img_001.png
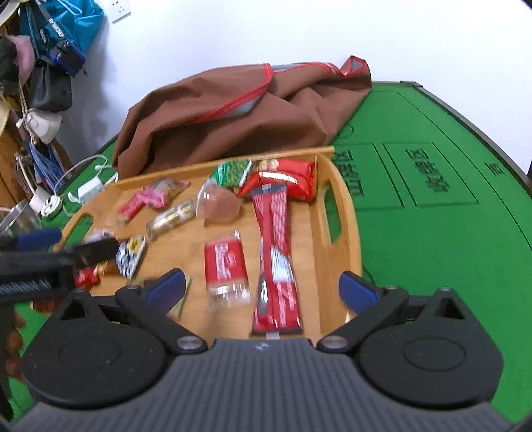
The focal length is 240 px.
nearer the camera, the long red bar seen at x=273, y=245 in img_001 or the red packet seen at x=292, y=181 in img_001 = long red bar
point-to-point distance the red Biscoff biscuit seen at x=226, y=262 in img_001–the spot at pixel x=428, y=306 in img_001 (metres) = 0.17
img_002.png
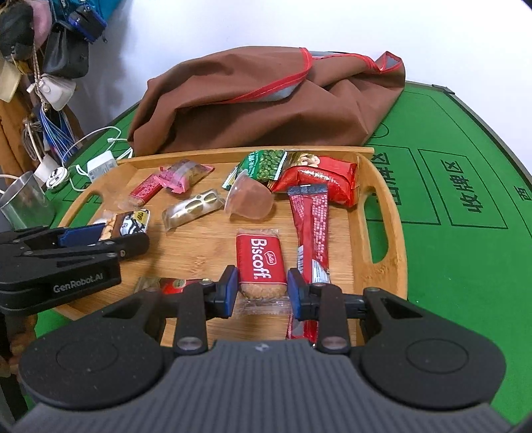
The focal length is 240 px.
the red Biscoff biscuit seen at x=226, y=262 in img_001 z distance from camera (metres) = 0.21
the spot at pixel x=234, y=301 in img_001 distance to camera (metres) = 0.19
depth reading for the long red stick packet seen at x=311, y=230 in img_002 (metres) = 0.19
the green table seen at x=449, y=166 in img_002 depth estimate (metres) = 0.28
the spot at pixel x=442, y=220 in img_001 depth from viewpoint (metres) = 0.22
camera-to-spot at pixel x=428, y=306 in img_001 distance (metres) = 0.07
